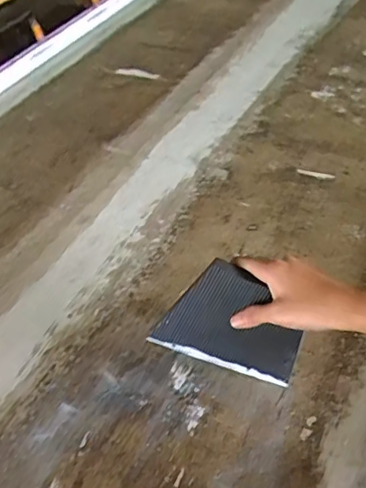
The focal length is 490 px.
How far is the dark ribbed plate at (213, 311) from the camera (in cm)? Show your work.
Edges: (148, 335), (288, 385)
Actual span ~ 14.1 cm
Span in the image = sqrt((288 - 148)**2 + (385 - 335)**2) = 149 px
Distance from the camera = focal length * actual span / span in the image = 490 * 14.1 / 149 = 46.4 cm
